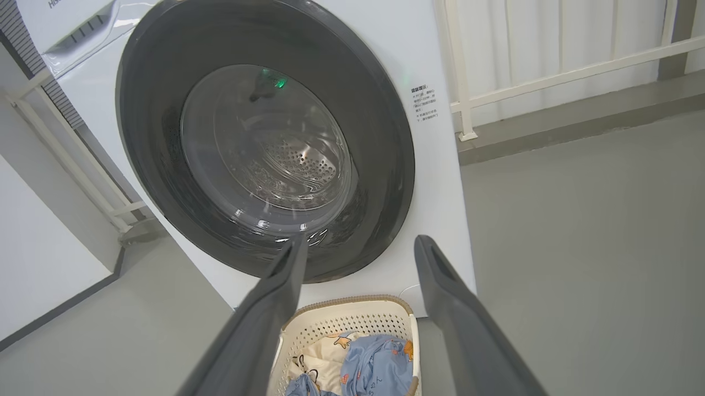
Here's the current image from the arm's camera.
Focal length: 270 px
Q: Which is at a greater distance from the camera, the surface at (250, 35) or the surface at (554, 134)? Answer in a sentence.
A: The surface at (554, 134) is further away.
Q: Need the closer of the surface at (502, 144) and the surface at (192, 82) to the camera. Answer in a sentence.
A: The surface at (192, 82) is closer to the camera.
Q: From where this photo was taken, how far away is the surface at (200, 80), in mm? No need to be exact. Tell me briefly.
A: Roughly 396 millimetres.
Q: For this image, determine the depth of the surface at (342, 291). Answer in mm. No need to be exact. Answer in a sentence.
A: It's 584 millimetres away.
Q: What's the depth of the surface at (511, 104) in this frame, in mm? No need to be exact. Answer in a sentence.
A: I'd estimate 1140 millimetres.
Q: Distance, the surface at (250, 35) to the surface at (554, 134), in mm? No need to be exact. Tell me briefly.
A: Looks like 1158 millimetres.
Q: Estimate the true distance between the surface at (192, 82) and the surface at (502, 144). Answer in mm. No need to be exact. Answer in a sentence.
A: I'd say 1062 millimetres.
